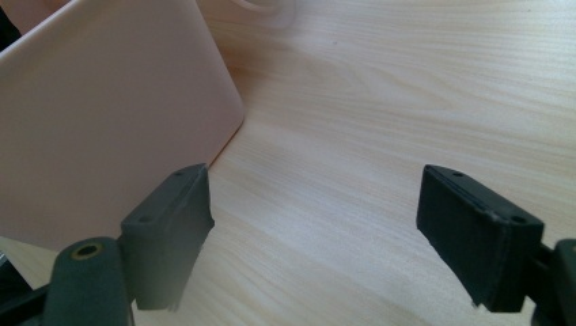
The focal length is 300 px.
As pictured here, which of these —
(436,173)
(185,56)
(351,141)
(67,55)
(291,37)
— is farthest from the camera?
(291,37)

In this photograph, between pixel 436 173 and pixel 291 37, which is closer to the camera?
pixel 436 173

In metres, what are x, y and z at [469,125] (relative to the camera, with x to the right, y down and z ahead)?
(0.120, -0.024, 0.194)

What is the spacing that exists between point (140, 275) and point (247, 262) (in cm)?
12.3

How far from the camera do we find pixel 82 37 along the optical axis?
0.126m

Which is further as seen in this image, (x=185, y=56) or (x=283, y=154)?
(x=283, y=154)

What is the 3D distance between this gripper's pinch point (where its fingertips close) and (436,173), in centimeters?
4.3

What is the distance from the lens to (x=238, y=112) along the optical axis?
9.11 inches

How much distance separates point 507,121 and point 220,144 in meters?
0.197

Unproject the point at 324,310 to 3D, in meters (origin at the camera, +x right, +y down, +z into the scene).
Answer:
(0.020, 0.080, 0.160)

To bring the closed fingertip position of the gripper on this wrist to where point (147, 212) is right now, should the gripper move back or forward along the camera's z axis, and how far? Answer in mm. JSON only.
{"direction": "back", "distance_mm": 43}

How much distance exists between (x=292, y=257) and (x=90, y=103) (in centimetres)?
13.5

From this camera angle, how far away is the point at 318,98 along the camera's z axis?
0.239 metres

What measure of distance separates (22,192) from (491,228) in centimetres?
17.6

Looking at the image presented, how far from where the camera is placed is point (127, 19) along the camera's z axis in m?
0.137

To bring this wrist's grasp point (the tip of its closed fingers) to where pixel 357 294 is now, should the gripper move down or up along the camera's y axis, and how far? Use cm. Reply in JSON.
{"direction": "down", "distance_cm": 6.5}

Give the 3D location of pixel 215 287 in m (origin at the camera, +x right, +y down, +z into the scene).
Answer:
(-0.044, 0.077, 0.181)

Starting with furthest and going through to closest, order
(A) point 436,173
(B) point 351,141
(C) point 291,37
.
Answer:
1. (C) point 291,37
2. (B) point 351,141
3. (A) point 436,173

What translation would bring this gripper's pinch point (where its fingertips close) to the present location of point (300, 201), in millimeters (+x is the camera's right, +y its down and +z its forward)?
(0, 19, 84)

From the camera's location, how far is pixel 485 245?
0.229ft

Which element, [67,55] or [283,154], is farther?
[283,154]

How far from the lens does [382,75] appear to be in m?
0.234

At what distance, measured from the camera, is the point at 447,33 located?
0.240m

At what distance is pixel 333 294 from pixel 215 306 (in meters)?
0.071

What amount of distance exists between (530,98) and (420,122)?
7.0cm

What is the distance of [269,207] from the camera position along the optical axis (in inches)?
7.89

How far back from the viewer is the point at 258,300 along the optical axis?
17.1cm
